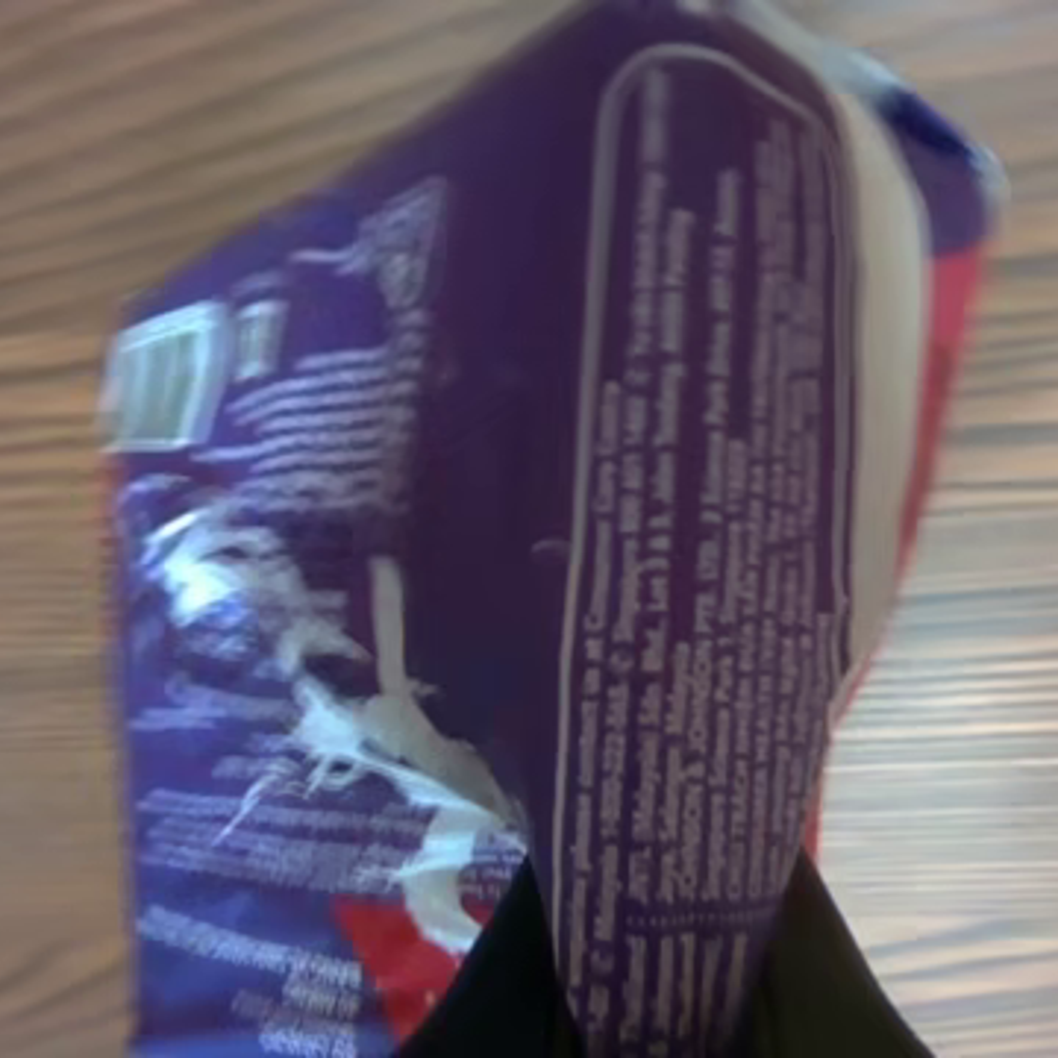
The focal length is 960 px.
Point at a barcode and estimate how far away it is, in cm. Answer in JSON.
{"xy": [168, 354], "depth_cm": 18.8}
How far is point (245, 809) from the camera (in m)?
0.233
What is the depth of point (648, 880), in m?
0.061
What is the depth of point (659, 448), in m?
0.065
